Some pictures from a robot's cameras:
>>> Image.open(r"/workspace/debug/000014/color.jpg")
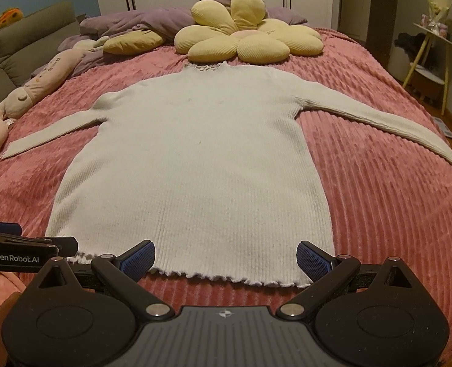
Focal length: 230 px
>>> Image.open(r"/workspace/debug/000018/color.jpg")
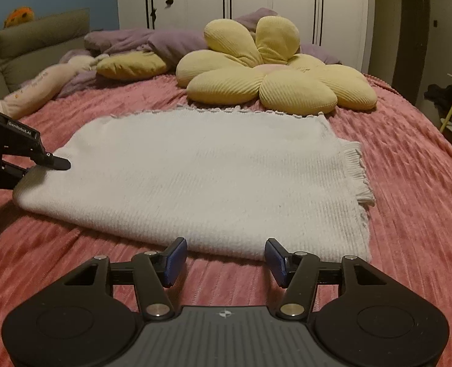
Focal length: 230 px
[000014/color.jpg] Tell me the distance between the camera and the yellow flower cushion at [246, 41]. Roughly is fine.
That's 597 mm.
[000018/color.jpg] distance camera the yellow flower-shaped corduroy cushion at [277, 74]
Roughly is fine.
The depth is 432 mm.
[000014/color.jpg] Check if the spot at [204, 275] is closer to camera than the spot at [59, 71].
Yes
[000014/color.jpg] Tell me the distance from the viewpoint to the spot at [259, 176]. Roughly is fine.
I'd estimate 295 mm.
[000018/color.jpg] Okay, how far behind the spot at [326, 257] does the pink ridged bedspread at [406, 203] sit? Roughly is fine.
48 mm.
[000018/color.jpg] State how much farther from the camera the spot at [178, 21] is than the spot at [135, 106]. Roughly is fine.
My estimate is 1286 mm.
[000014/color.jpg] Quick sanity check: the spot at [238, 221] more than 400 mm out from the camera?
No
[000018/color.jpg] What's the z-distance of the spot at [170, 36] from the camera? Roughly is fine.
The spot at [170, 36] sits about 683 mm away.
